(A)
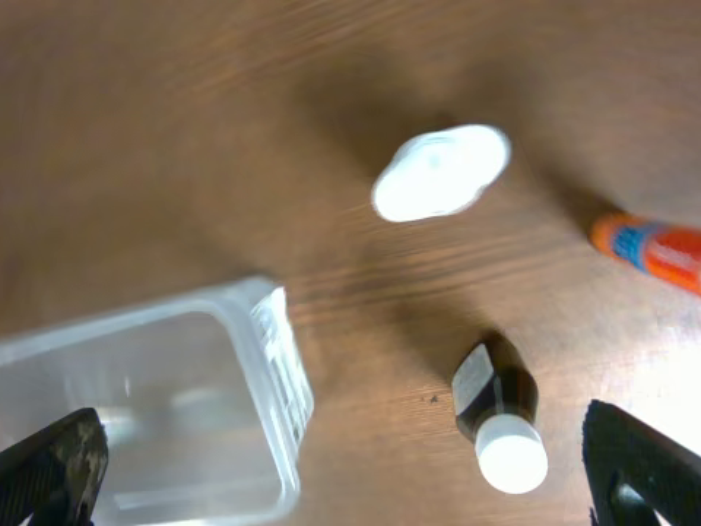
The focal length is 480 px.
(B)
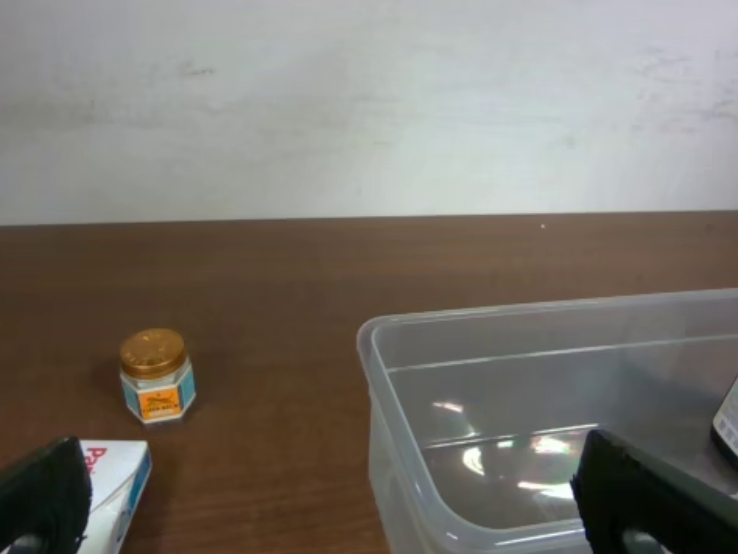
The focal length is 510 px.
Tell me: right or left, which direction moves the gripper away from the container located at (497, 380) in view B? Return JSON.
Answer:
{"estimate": "left"}
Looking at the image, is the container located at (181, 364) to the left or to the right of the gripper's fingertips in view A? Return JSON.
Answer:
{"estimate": "left"}
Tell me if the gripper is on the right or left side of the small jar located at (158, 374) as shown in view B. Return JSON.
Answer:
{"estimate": "right"}
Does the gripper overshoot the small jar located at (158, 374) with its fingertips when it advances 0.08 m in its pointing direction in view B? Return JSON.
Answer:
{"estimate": false}
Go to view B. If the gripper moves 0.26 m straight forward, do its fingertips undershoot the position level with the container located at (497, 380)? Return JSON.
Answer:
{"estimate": false}
